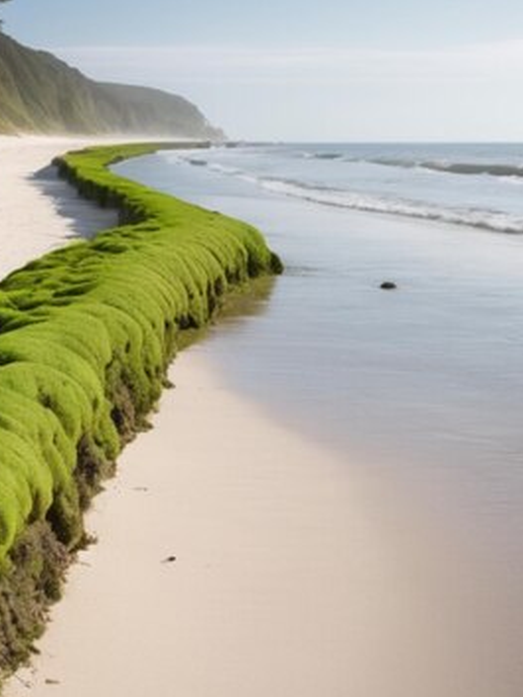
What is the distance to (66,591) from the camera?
4.95m

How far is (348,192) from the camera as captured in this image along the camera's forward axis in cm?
4211

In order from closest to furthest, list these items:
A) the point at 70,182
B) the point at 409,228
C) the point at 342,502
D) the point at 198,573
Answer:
the point at 198,573
the point at 342,502
the point at 409,228
the point at 70,182

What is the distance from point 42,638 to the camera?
14.8 feet

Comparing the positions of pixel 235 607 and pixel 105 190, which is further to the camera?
pixel 105 190

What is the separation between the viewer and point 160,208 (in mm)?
19203

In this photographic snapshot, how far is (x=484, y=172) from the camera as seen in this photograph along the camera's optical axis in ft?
226

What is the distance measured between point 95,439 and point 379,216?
946 inches

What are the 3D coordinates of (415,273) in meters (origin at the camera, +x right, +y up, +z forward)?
(2.52, 1.24, 16.82)

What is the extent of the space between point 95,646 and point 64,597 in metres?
0.48

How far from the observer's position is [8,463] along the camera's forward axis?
4605 millimetres

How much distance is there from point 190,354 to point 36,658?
6288 millimetres

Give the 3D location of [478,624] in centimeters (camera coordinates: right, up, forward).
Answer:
(99, -126, 488)

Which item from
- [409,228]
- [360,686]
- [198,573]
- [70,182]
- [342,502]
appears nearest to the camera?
[360,686]

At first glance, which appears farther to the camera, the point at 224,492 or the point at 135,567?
the point at 224,492

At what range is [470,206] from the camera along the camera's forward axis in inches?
1391

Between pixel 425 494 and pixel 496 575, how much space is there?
114 cm

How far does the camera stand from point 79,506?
569 centimetres

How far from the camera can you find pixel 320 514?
613 cm

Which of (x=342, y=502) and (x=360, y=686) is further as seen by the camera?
(x=342, y=502)

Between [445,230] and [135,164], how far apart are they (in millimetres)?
39457

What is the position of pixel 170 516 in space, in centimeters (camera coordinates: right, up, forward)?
(-53, -98, 599)

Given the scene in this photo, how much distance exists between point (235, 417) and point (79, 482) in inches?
94.4
